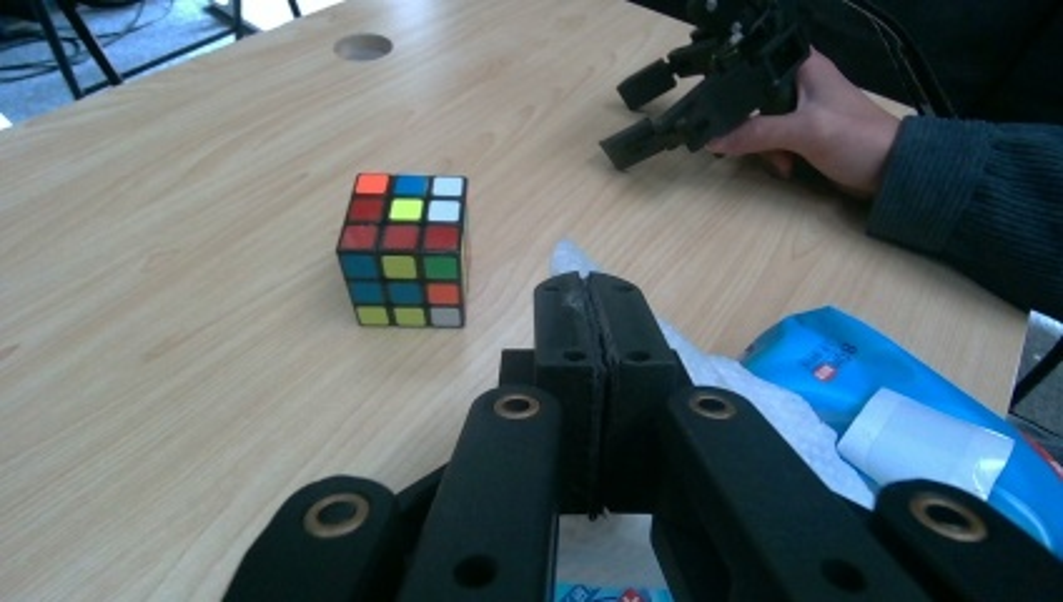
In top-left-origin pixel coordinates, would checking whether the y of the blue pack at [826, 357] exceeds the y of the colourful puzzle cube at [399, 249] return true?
yes

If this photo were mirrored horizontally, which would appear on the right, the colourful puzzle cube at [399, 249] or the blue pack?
the colourful puzzle cube

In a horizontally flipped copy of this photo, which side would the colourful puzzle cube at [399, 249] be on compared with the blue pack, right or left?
right

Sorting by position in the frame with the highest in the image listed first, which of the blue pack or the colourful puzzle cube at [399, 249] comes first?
the colourful puzzle cube

